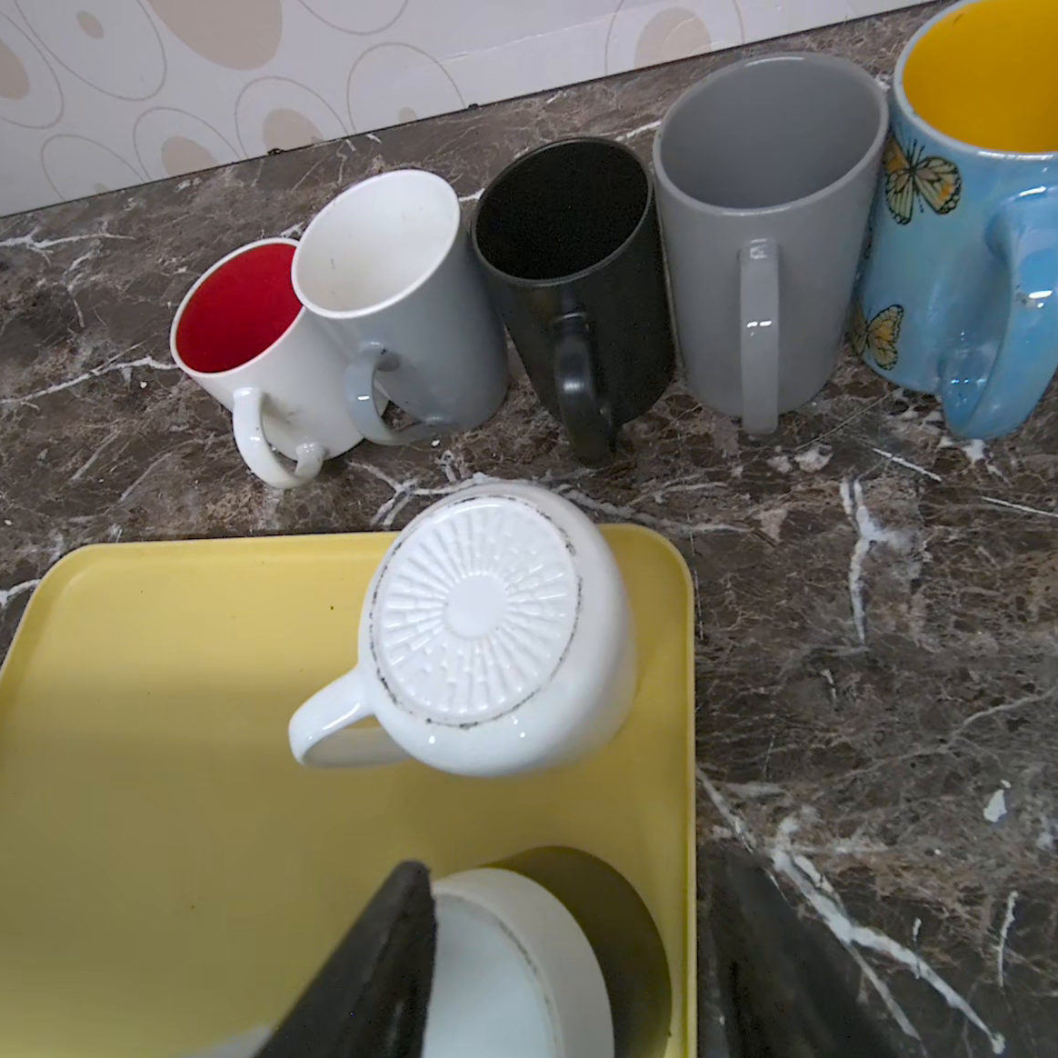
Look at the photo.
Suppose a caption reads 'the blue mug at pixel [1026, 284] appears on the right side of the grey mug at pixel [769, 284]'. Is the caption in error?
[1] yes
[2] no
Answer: 2
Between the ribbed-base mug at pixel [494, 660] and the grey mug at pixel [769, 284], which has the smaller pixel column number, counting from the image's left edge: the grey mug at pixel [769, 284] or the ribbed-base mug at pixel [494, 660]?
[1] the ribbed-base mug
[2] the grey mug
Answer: 1
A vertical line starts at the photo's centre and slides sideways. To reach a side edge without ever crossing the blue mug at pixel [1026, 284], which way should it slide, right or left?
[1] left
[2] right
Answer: 1
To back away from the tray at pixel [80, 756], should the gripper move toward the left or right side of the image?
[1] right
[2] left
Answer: 1
